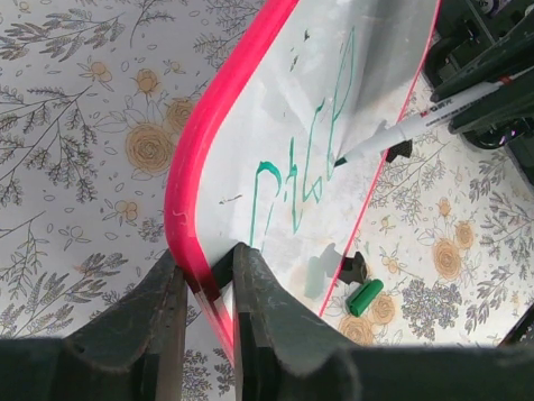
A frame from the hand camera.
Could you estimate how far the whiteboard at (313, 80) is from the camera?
164 millimetres
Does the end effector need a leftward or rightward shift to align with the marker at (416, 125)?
right
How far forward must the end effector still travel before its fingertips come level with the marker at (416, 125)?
89 millimetres
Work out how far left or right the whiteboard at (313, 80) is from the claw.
33 millimetres right
